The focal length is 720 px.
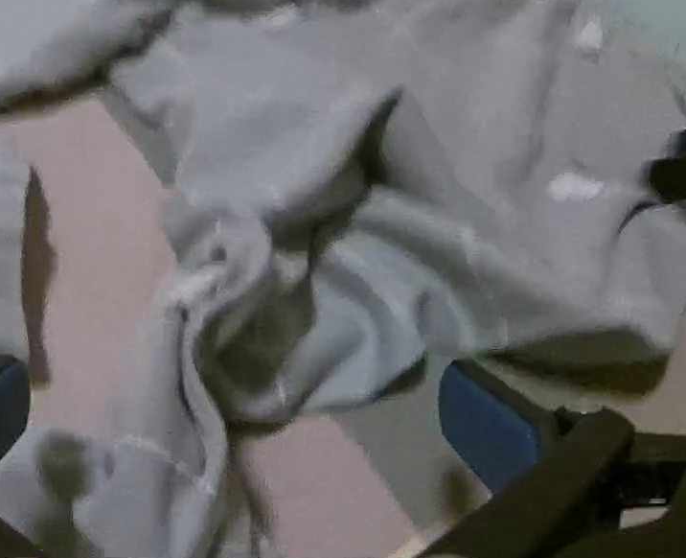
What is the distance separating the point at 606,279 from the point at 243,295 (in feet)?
0.47

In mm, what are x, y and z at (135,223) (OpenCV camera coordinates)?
(-68, -18, 228)

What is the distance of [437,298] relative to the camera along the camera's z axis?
0.755 feet

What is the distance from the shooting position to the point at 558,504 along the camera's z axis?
0.08 metres

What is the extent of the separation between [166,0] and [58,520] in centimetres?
20.3

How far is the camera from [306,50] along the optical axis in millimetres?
278

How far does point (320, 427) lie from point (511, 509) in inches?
5.11

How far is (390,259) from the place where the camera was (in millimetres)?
235

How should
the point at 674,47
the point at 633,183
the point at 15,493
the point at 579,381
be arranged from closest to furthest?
the point at 15,493 → the point at 579,381 → the point at 633,183 → the point at 674,47

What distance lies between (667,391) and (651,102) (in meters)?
0.15

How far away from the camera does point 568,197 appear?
267 mm

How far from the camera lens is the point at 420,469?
8.03 inches

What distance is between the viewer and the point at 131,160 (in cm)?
24.3

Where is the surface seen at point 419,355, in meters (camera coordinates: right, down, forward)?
(0.024, 0.023, 0.218)

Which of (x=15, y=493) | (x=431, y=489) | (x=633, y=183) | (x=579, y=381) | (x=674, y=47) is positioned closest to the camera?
(x=15, y=493)

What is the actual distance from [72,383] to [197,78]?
0.13 meters

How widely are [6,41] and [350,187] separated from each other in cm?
16.2

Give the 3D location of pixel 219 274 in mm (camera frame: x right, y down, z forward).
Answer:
(-30, -1, 174)

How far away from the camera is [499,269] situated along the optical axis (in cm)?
21.6

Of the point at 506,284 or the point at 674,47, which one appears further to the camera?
the point at 674,47

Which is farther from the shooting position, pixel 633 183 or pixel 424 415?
pixel 633 183

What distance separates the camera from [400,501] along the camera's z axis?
0.20 meters
